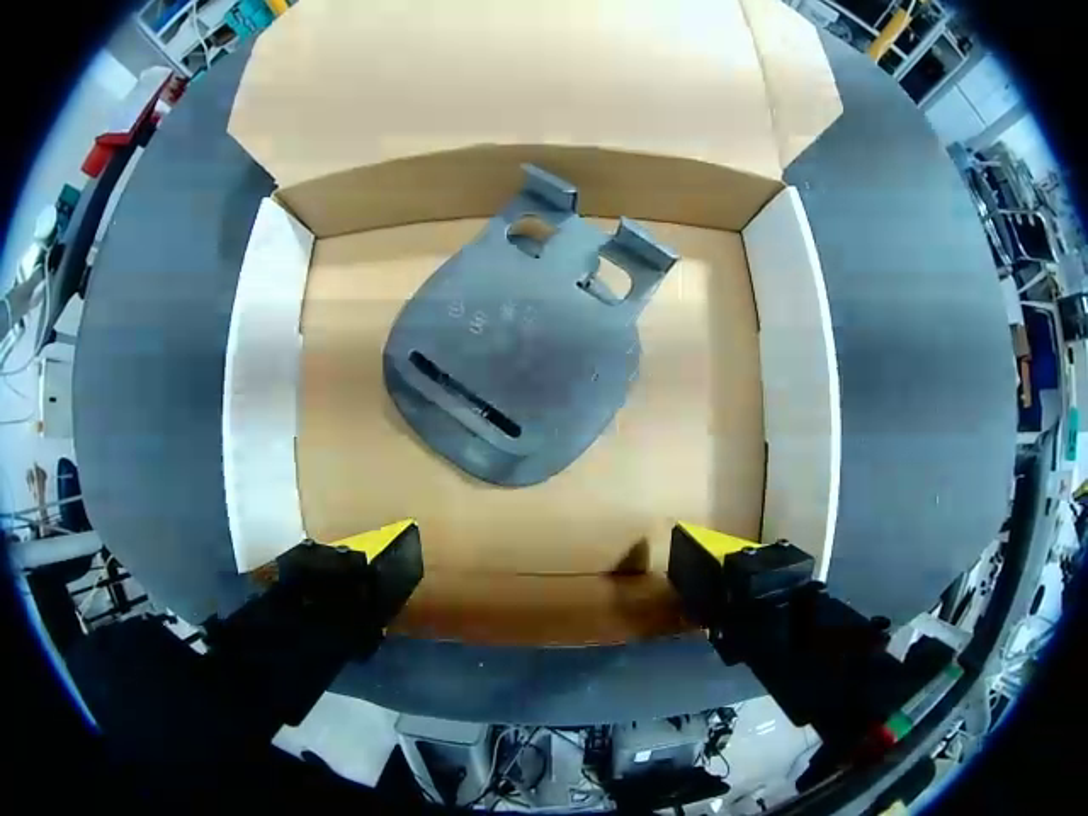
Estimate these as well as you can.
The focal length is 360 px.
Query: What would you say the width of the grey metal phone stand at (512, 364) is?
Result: roughly 0.070 meters
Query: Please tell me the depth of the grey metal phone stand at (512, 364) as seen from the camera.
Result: roughly 0.101 meters
